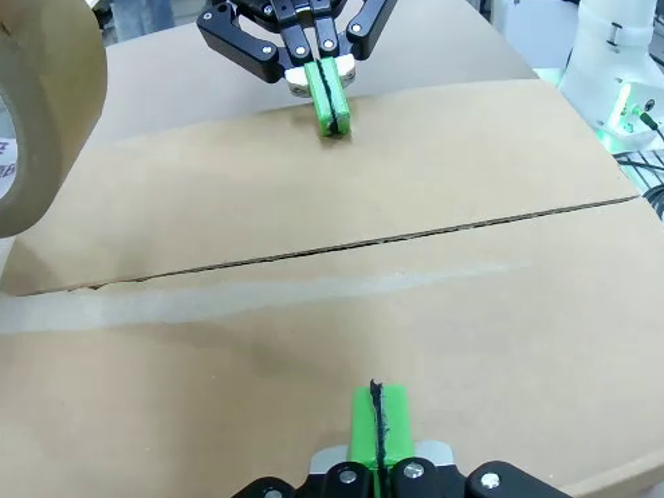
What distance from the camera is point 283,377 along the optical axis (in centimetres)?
17.3

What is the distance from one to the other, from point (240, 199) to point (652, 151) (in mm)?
654

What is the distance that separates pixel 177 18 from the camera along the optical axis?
2900 millimetres

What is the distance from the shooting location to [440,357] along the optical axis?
0.548 ft

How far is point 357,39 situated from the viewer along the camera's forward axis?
0.833 feet

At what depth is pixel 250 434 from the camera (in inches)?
6.24

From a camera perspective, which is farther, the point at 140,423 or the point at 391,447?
the point at 140,423

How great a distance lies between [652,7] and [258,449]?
2.303ft

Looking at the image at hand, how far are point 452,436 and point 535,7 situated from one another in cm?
189.7

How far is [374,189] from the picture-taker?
0.770 feet

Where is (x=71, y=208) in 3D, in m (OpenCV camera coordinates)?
(-0.150, -0.025, 0.252)

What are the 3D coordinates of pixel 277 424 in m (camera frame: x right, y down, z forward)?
(-0.019, 0.061, 0.160)

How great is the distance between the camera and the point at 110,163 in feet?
0.908

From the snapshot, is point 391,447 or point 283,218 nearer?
point 391,447

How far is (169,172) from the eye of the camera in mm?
262

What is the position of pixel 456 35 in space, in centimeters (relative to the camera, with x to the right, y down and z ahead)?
(15.8, -27.3, 56.6)

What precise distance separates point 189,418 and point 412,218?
129 millimetres

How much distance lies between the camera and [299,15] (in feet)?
0.843

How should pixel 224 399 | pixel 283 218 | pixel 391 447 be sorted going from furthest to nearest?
1. pixel 283 218
2. pixel 224 399
3. pixel 391 447

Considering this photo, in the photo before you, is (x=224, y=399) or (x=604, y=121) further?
(x=604, y=121)

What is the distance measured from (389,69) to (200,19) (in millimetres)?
303

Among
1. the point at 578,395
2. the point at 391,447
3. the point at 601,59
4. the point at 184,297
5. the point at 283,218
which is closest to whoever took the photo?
the point at 391,447

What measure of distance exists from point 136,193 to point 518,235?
0.198 metres
